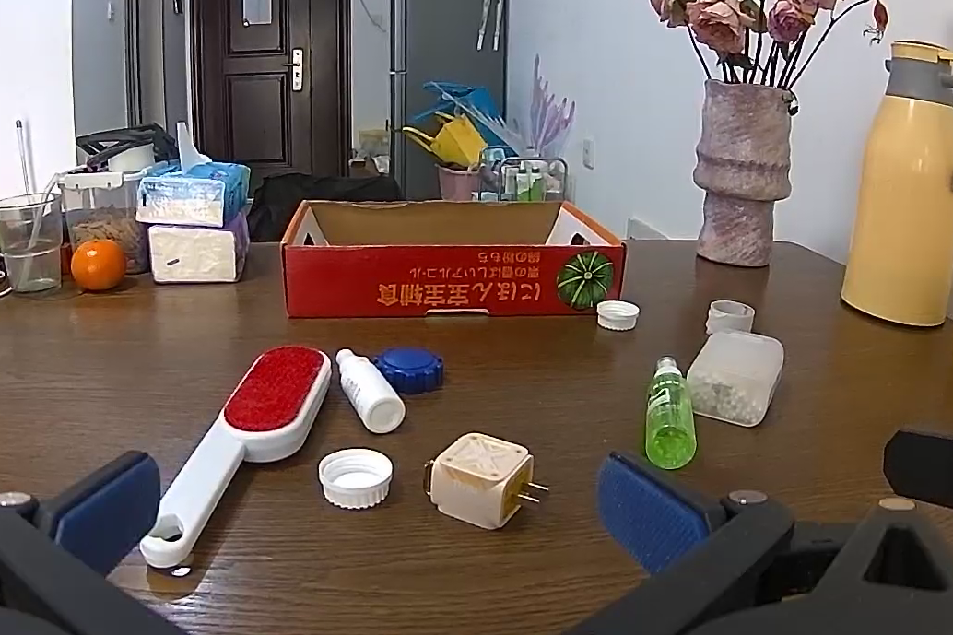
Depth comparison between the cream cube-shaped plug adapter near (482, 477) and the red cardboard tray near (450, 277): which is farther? The red cardboard tray.
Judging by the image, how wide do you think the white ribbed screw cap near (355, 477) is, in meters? 0.041 m.
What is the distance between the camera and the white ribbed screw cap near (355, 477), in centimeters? 37.5 cm.
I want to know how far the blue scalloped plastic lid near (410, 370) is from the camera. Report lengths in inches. 19.9 in.
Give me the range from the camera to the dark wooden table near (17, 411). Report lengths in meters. 0.462 m.
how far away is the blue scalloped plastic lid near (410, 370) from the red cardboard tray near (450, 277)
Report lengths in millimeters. 159 mm.
